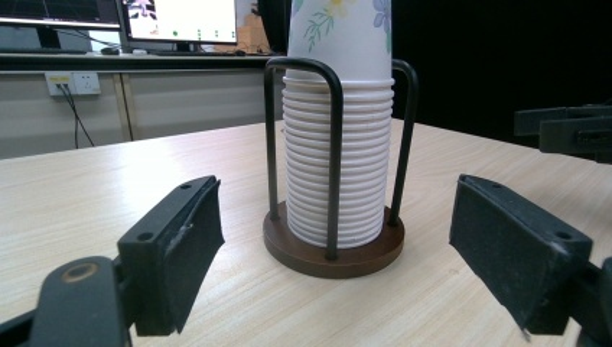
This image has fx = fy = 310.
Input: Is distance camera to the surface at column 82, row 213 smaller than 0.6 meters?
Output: Yes.
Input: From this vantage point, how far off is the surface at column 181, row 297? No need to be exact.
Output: 0.07 meters.
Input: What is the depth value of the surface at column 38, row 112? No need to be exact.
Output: 1.18 meters.
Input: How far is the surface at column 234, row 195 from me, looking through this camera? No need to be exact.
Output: 0.31 meters.
